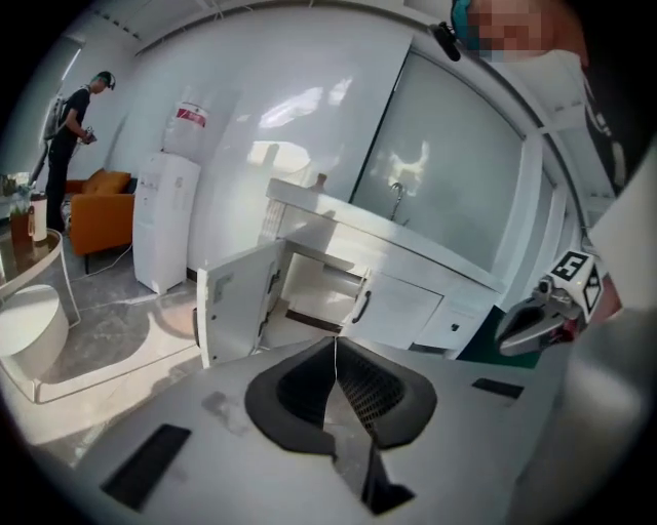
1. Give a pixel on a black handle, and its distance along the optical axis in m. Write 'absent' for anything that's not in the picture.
<361, 307>, 0.47 metres
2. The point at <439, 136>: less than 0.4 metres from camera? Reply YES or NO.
NO
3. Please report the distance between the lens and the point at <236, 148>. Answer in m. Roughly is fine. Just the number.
0.74
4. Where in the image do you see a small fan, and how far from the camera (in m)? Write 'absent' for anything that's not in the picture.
absent
